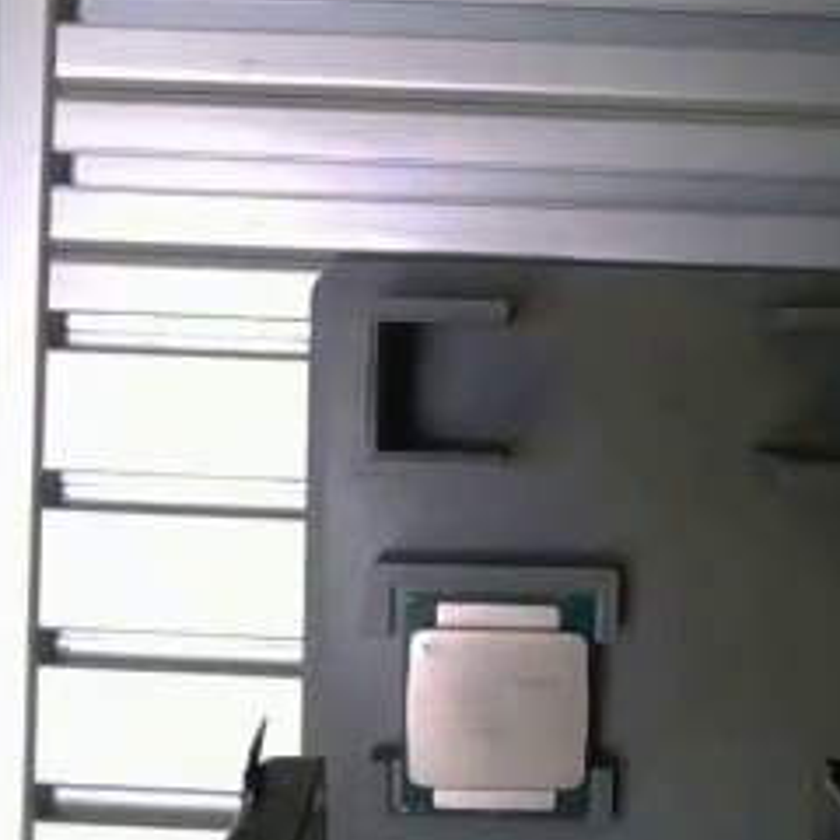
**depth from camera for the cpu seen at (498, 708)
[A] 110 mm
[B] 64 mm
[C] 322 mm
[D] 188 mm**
C

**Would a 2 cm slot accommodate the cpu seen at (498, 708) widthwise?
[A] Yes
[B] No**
B

